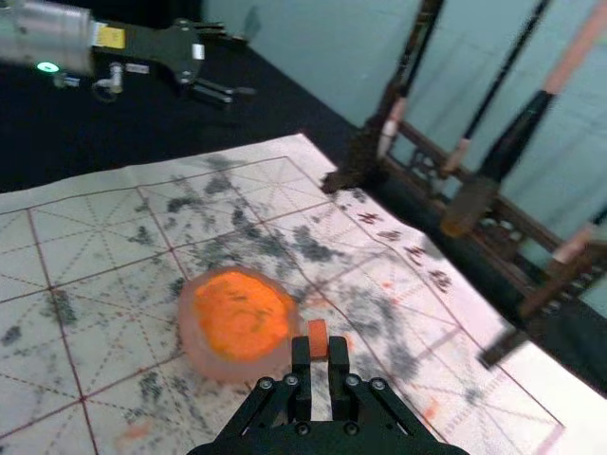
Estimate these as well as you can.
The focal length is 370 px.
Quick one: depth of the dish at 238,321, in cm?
29.1
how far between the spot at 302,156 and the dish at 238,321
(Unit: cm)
27.8
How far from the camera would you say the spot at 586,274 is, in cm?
27.3
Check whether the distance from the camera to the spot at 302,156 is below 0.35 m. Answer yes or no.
no
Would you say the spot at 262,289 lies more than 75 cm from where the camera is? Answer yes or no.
no
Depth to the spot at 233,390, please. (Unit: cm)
26.5
